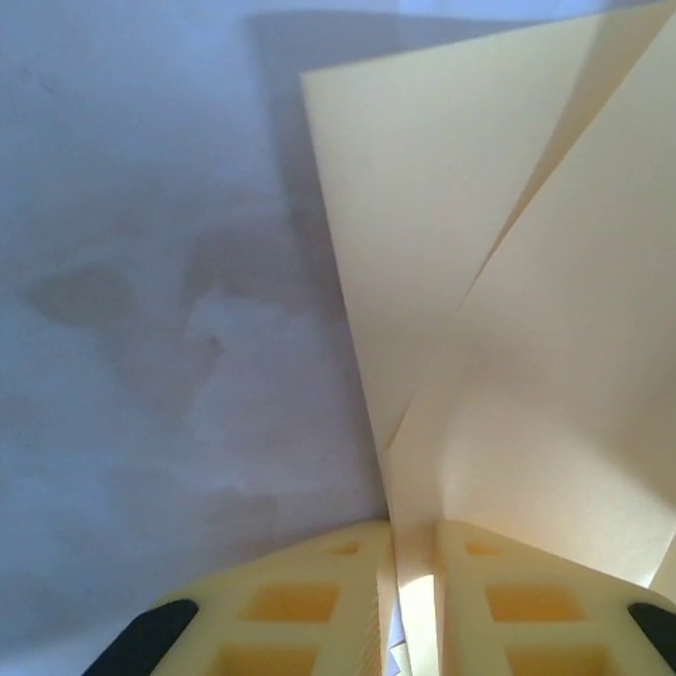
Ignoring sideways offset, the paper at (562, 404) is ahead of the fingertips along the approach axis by 0.01 metres.
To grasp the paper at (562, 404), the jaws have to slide right.
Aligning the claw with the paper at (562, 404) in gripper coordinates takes 0.02 metres right and 0.02 metres up.
